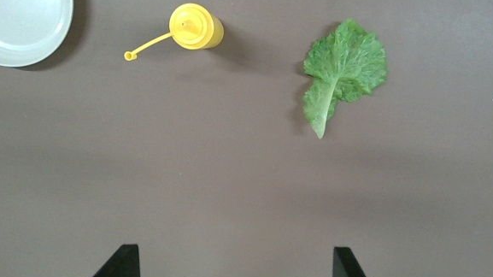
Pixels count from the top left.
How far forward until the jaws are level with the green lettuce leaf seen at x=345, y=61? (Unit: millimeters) Roughly 337 mm
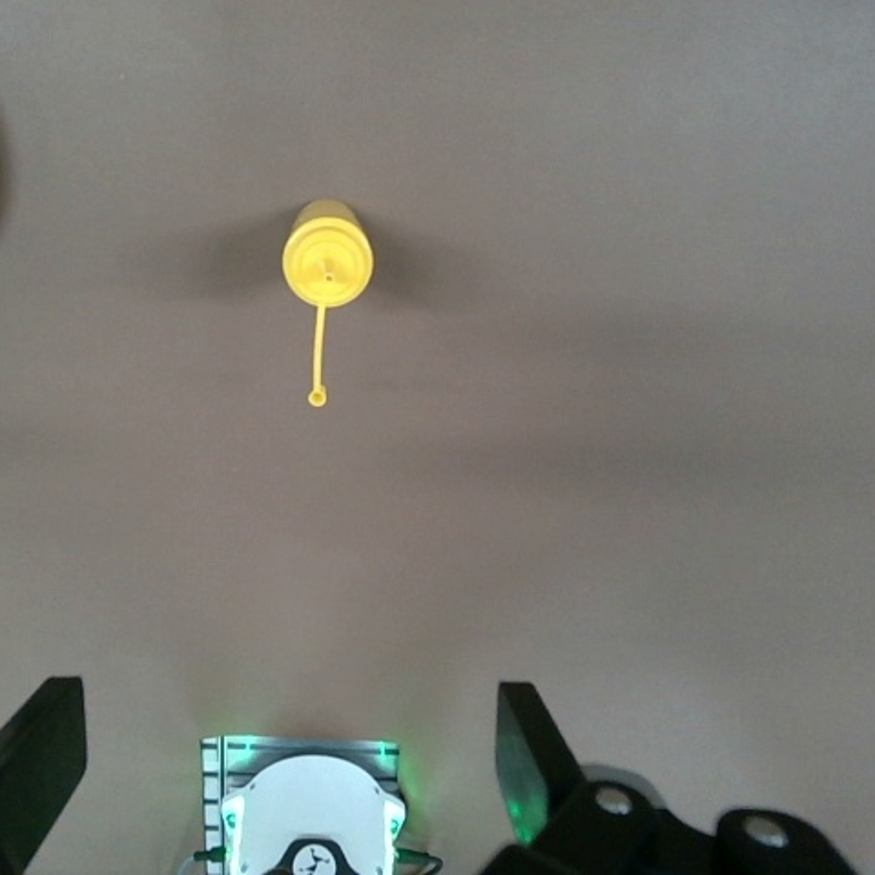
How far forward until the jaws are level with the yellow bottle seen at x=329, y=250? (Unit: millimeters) Roughly 217 mm
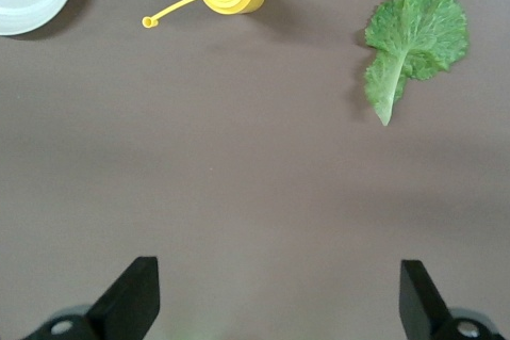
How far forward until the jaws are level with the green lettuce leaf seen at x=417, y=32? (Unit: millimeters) Roughly 337 mm
